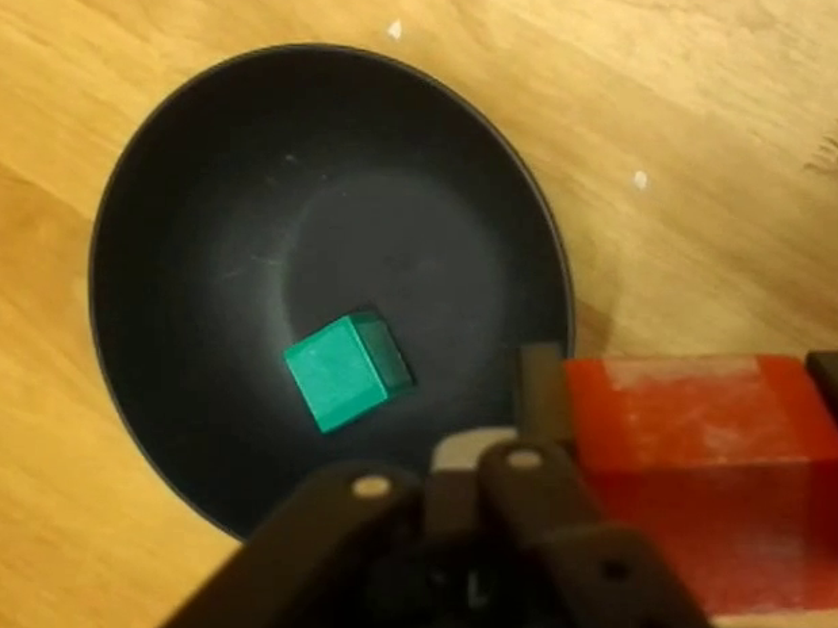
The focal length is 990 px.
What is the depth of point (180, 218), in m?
0.357
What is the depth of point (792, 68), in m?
0.329
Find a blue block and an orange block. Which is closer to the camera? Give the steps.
Blue block: at (343, 371), depth ≈ 36.4 cm
Orange block: at (715, 486), depth ≈ 13.9 cm
Depths: 13.9 < 36.4
Closer to the camera: orange block
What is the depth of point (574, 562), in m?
0.096
